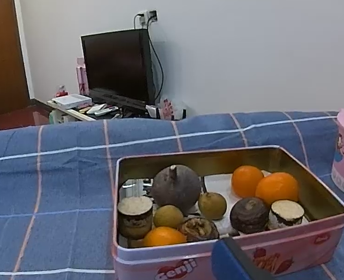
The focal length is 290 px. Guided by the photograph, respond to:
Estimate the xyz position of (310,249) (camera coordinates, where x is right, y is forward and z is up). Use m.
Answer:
(0.120, 0.201, -0.084)

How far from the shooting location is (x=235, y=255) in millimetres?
95

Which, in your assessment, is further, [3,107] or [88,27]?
[3,107]

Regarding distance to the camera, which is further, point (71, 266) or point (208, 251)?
point (71, 266)

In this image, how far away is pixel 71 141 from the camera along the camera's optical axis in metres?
0.346

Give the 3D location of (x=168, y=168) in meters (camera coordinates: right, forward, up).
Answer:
(-0.003, 0.287, -0.029)

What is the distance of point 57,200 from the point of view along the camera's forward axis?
0.992 ft

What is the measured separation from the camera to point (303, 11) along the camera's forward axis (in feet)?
3.147

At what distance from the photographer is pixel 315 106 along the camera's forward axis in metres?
1.045

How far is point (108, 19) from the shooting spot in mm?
1975

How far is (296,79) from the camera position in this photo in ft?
3.563

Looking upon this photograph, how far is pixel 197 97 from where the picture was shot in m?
1.547

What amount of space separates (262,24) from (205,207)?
109.1 centimetres

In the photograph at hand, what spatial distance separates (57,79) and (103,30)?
50.41 inches

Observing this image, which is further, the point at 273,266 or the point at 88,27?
the point at 88,27

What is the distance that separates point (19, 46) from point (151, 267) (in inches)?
178.54

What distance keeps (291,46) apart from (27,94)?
4.080 meters
